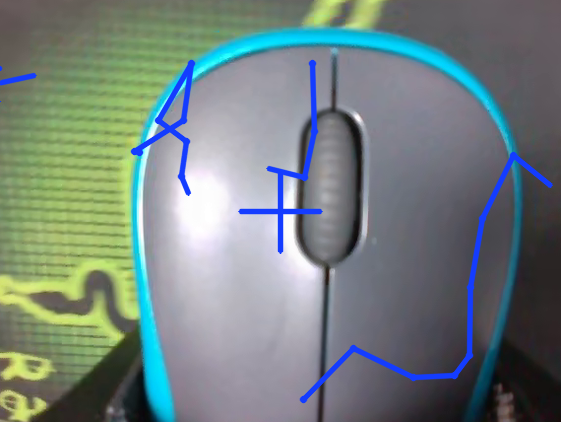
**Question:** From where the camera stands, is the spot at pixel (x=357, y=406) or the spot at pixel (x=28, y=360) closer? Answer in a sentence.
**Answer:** Measured from the camera, the closer of the spot at pixel (x=357, y=406) and the spot at pixel (x=28, y=360) is the spot at pixel (x=357, y=406).

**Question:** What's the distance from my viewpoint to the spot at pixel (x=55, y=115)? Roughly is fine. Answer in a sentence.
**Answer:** Along the camera's viewing axis, the spot at pixel (x=55, y=115) is 18 centimeters out.

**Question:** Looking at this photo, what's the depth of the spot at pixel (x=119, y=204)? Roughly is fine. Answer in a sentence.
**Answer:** The z-distance from the camera to the spot at pixel (x=119, y=204) is 18 centimeters.

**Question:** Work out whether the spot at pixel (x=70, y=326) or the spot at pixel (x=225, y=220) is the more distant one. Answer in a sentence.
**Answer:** Of the spot at pixel (x=70, y=326) and the spot at pixel (x=225, y=220), the one sitting further away is the spot at pixel (x=70, y=326).

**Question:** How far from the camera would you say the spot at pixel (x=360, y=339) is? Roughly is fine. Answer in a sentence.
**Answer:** Measured from the camera, the spot at pixel (x=360, y=339) is 10 centimeters away.

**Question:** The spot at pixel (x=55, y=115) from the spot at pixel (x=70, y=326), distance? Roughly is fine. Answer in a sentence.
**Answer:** distance from the spot at pixel (x=55, y=115) to the spot at pixel (x=70, y=326) is roughly 7 centimeters

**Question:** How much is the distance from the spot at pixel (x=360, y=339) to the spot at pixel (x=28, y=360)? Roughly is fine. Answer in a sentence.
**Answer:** The spot at pixel (x=360, y=339) and the spot at pixel (x=28, y=360) are 15 centimeters apart.

